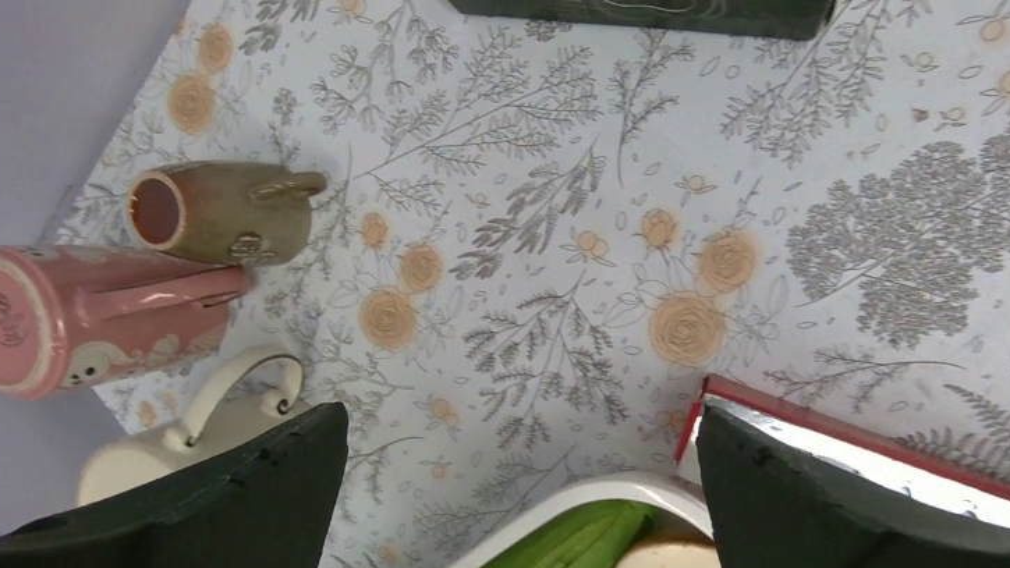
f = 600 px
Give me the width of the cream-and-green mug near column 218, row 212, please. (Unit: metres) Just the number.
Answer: 0.057
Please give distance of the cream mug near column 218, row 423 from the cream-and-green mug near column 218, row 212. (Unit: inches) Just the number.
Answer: 4.7
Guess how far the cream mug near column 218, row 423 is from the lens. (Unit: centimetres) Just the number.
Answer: 34.2
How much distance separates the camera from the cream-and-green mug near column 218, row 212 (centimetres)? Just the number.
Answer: 32.2
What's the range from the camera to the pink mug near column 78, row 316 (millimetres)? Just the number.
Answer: 321
